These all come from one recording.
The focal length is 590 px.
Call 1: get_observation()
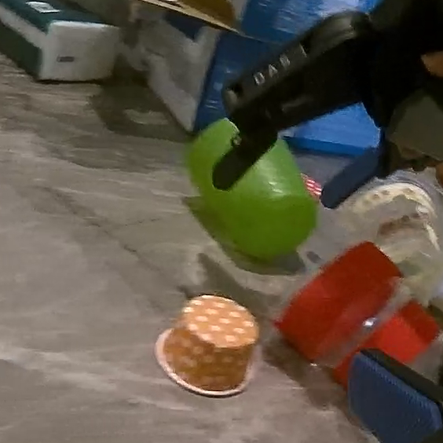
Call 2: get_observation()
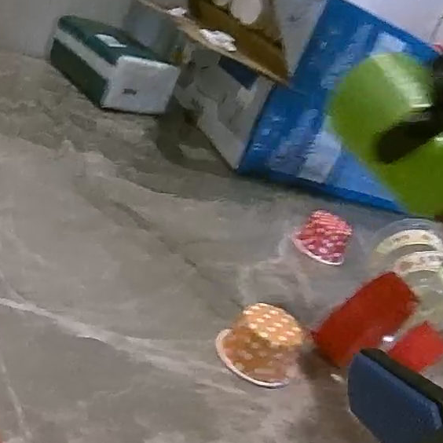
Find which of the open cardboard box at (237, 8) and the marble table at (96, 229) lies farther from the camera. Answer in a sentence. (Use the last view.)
Measured from the camera, the farther of the open cardboard box at (237, 8) and the marble table at (96, 229) is the open cardboard box.
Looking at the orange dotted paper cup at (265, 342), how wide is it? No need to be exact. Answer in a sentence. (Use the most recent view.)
Edge to edge, the orange dotted paper cup at (265, 342) spans 5cm.
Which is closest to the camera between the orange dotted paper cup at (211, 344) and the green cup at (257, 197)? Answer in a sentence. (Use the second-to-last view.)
Between the orange dotted paper cup at (211, 344) and the green cup at (257, 197), the one more in the foreground is the orange dotted paper cup.
